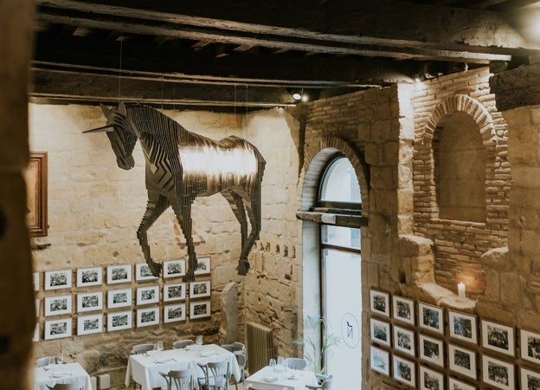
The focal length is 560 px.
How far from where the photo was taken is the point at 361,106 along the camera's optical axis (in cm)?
657

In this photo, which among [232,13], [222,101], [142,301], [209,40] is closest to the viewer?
[232,13]

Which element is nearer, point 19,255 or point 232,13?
point 19,255

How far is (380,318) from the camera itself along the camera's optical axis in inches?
248

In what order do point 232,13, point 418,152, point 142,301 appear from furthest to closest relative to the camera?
point 142,301 → point 418,152 → point 232,13

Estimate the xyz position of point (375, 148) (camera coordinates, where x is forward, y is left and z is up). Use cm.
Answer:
(629, -119, 52)

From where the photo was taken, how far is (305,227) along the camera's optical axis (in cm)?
769

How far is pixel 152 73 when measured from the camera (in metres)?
5.00

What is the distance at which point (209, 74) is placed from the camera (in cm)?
522

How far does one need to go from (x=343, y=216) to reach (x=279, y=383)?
2.13 meters

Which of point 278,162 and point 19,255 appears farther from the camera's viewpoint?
point 278,162

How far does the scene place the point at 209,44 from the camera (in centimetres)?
529

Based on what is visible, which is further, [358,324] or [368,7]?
[358,324]

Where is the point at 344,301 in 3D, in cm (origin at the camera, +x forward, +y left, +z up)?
(736, -99, -140)

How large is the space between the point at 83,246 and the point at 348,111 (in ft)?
13.4

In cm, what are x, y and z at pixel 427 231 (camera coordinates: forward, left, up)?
(578, -163, -38)

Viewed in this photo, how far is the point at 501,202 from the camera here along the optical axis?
493cm

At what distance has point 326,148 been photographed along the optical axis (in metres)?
7.23

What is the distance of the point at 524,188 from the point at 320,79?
2.12 metres

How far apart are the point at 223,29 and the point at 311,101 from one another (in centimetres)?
428

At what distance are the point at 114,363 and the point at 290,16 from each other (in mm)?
6398

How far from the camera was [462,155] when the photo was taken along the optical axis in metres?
5.50

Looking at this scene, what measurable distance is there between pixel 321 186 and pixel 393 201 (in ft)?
5.96
